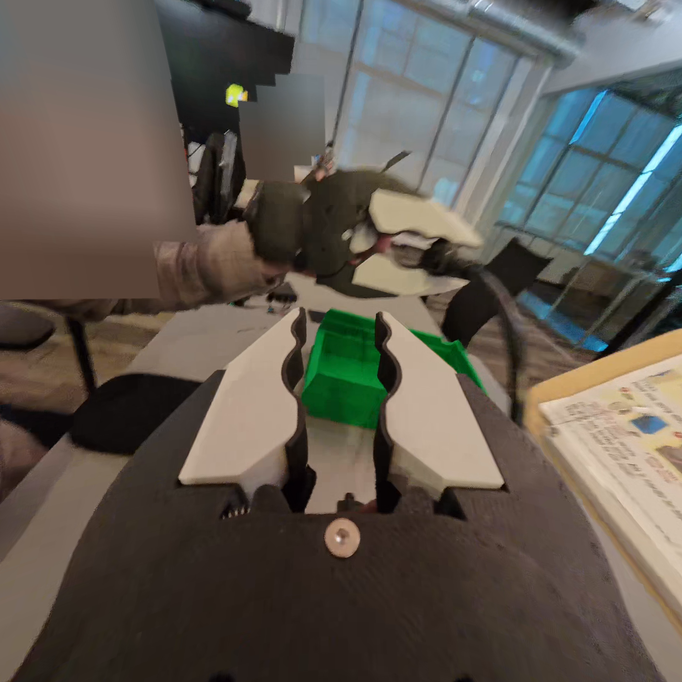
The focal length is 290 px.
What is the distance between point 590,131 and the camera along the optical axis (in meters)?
4.317

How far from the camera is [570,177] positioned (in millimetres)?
4651

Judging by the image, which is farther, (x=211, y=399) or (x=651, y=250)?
(x=651, y=250)

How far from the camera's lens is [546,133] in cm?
432.4

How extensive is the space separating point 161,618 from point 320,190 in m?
0.231

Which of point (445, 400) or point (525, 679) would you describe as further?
point (445, 400)

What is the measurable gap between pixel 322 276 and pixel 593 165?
6.548 m

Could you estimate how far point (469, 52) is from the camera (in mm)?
3892

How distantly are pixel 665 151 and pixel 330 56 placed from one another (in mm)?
5198

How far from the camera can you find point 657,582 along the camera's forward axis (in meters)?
0.203

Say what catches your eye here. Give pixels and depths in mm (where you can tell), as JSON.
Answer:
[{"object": "black cord", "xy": [511, 332]}, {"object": "green bin", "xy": [343, 380], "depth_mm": 408}, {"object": "grey table", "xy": [206, 339], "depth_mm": 561}]

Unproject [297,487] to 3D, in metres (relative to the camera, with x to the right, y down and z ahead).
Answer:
(-0.054, 0.183, 0.357)

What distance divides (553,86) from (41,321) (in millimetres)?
5600

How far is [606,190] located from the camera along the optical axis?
188.10 inches

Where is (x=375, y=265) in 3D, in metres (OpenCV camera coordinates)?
(0.028, -0.061, 0.231)

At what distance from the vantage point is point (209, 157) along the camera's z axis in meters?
1.927

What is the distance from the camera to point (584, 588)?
0.155 feet

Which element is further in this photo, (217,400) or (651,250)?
(651,250)
